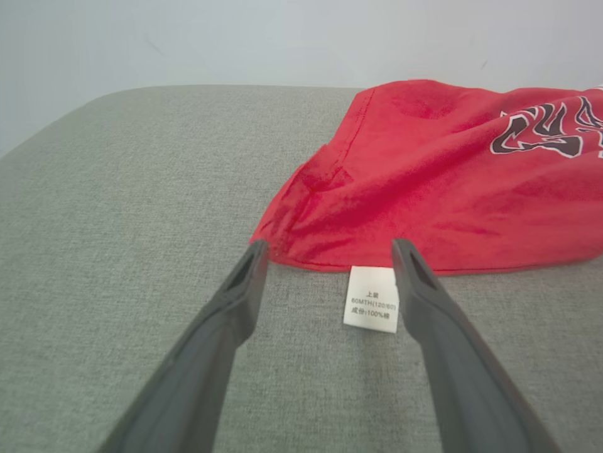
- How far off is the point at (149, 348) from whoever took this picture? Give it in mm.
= 148
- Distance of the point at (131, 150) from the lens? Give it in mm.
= 272
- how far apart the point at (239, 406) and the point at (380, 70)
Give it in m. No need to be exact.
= 0.58
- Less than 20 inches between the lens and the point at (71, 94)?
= no
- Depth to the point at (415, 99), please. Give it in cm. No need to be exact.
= 29
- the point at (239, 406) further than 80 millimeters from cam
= yes
